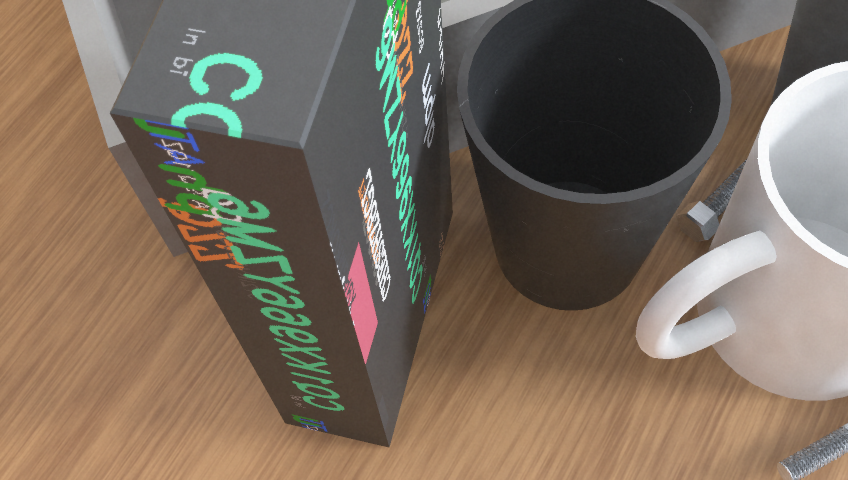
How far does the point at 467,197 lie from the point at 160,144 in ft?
0.677

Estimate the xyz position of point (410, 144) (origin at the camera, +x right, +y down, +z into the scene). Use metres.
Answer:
(-0.004, -0.026, 0.276)

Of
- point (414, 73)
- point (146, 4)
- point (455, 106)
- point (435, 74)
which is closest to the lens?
point (414, 73)

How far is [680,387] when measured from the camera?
1.143ft

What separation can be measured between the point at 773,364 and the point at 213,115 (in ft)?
0.714

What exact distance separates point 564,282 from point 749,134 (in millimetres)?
112

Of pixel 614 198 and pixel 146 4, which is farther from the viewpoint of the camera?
pixel 146 4

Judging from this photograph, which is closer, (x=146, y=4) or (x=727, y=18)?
(x=727, y=18)

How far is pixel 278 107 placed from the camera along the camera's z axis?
183 millimetres

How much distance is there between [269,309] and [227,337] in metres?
0.117

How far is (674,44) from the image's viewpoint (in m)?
0.307

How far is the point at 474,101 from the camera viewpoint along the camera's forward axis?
1.002ft

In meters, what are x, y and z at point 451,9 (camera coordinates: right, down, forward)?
(0.009, -0.075, 0.334)

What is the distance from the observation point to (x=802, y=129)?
0.317 m

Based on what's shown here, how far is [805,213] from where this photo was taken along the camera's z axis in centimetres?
36.8

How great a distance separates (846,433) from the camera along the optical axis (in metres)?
0.324

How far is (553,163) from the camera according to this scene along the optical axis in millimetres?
374
